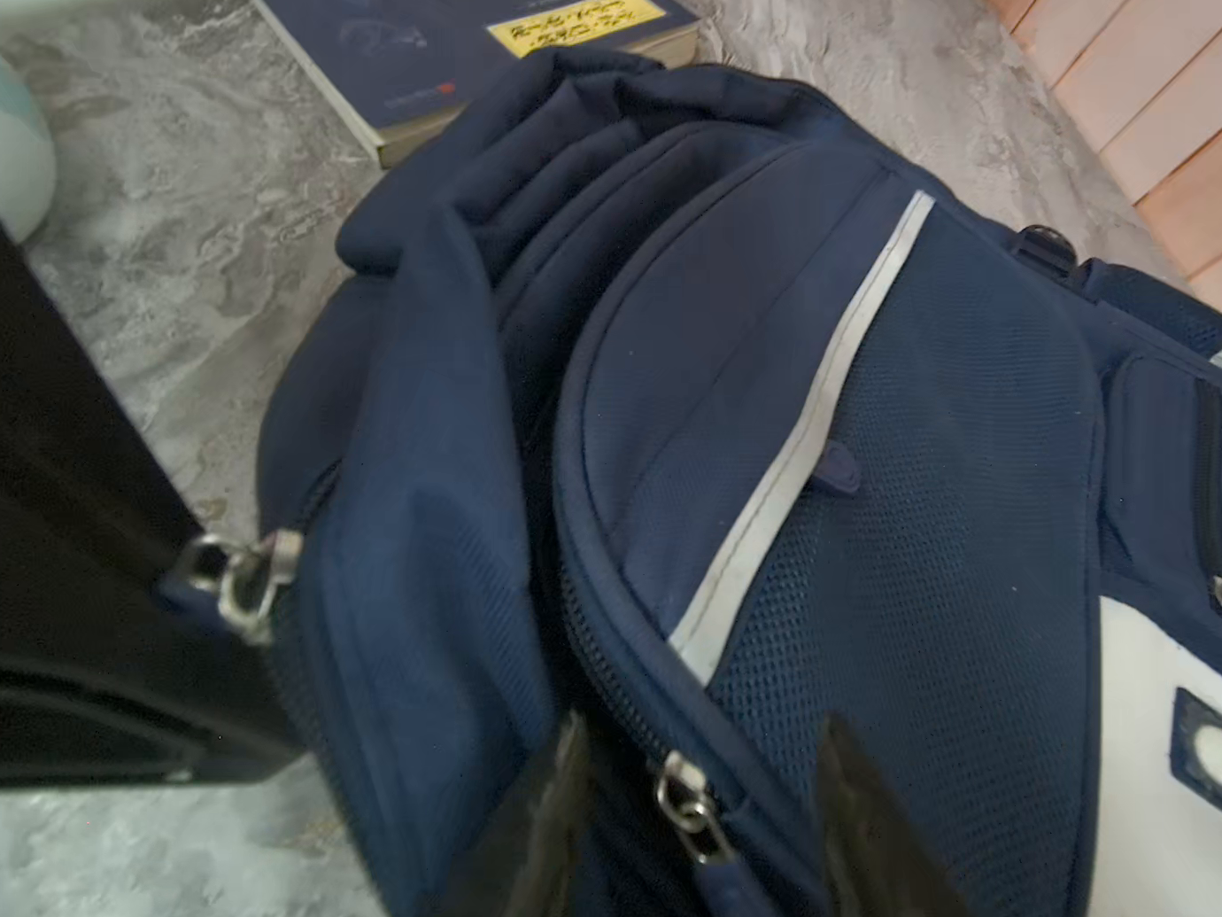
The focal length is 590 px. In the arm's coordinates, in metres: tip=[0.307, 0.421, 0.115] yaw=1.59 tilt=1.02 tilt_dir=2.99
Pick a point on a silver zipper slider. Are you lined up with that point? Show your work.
Silver zipper slider: at (688, 778)
Going straight down, the gripper lands at: (691, 746)
Offset right in the picture ~ 0.000 m
Offset up in the picture ~ -0.004 m
Picture right, in the arm's axes = (cos(yaw), sin(yaw)) = (cos(1.59), sin(1.59)) = (-0.019, 1.000)
Picture up, in the arm's axes = (-sin(yaw), cos(yaw)) = (-1.000, -0.019)
Move = offset right * picture right + offset up * picture up = 0.000 * (-0.019, 1.000) + (-0.004) * (-1.000, -0.019) = (0.004, 0.000) m
Target = tip + move = (0.307, 0.421) + (0.004, 0.000) = (0.311, 0.421) m
Distance to move = sqrt(0.004**2 + 0.000**2) = 0.004 m
Lined up (within 0.02 m)? 0.004 < 0.02, so yes
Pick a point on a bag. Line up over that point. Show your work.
Bag: at (730, 449)
Going straight down, the gripper lands at: (691, 746)
Offset right in the picture ~ 0.009 m
Offset up in the picture ~ 0.052 m
Picture right, in the arm's axes = (cos(yaw), sin(yaw)) = (cos(1.59), sin(1.59)) = (-0.019, 1.000)
Picture up, in the arm's axes = (-sin(yaw), cos(yaw)) = (-1.000, -0.019)
Move = offset right * picture right + offset up * picture up = 0.009 * (-0.019, 1.000) + 0.052 * (-1.000, -0.019) = (-0.052, 0.008) m
Target = tip + move = (0.307, 0.421) + (-0.052, 0.008) = (0.255, 0.429) m
Distance to move = sqrt((-0.052)**2 + 0.008**2) = 0.053 m
Lined up before the move (within 0.02 m)? 0.053 >= 0.02, so no
